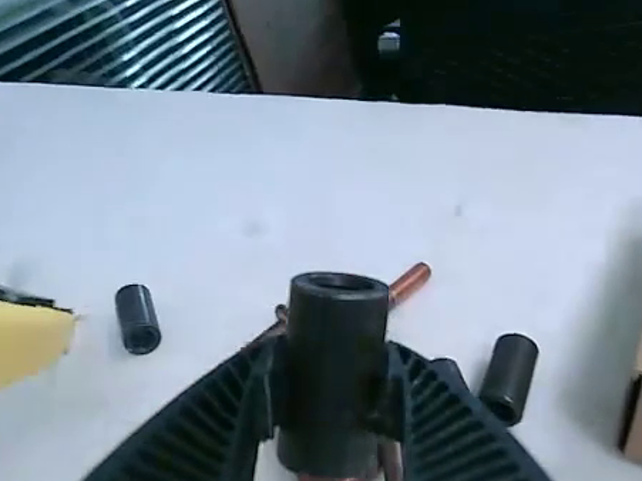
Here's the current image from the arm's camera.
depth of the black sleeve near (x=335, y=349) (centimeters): 12.7
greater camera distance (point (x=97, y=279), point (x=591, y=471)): point (x=97, y=279)
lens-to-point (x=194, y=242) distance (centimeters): 36.5
